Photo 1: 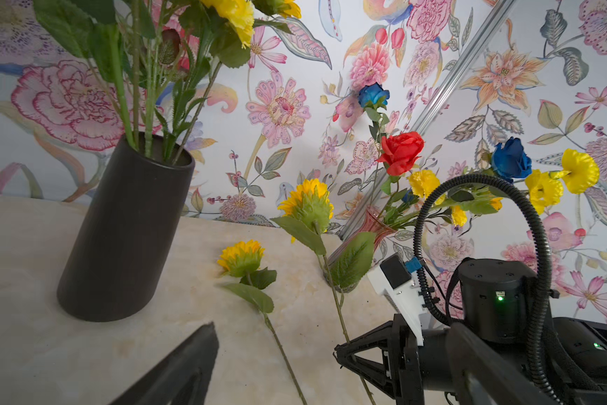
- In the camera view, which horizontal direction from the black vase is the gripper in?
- Right.
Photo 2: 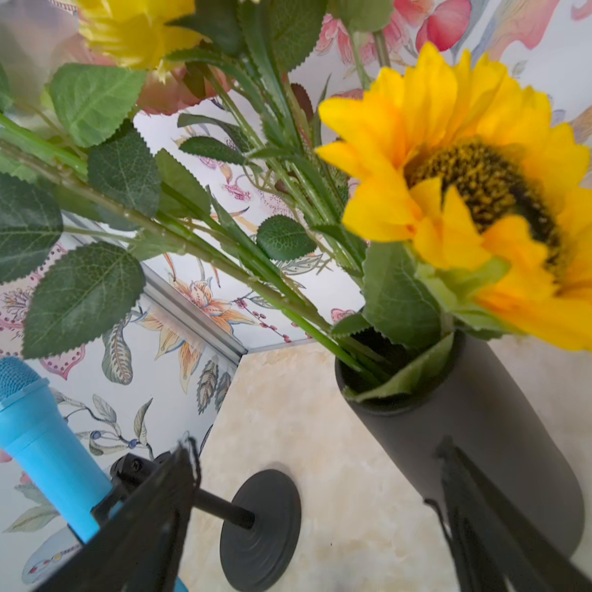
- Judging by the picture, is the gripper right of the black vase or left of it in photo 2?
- Left.
